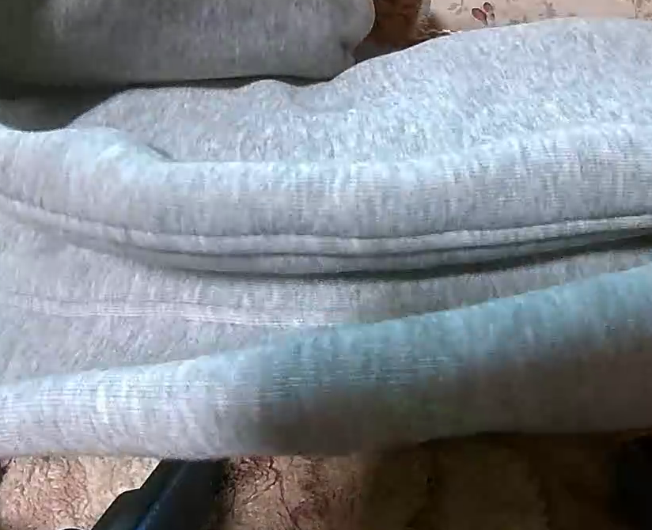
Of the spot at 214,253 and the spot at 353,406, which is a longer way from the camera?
The spot at 214,253.
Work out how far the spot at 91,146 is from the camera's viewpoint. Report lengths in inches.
~3.9 inches.
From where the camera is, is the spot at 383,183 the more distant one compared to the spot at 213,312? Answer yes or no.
No.
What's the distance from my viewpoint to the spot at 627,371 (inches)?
~2.4 inches.
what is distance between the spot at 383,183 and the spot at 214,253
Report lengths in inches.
~1.6 inches.
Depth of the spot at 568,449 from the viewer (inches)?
~3.7 inches.
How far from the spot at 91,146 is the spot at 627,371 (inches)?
~4.5 inches.
